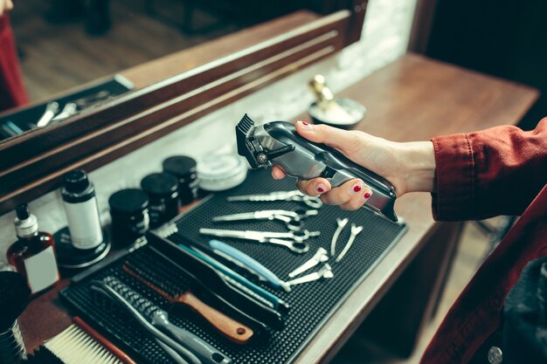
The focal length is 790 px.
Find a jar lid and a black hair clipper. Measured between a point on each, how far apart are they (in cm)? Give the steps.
Jar lid: pixel (221, 172), depth ≈ 108.3 cm
Black hair clipper: pixel (308, 160), depth ≈ 87.4 cm
Gap in the image plane ≈ 11.0 cm
Depth gap = 108.3 − 87.4 = 20.9 cm
Distance = √(gap in the image plane² + depth gap²) = √(11.0² + 20.9²) = 23.6 cm
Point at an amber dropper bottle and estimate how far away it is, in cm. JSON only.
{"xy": [33, 251], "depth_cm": 88.5}
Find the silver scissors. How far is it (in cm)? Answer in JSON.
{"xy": [268, 237], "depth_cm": 101.2}
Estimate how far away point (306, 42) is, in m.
1.231
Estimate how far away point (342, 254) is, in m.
0.997
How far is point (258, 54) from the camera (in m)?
1.144
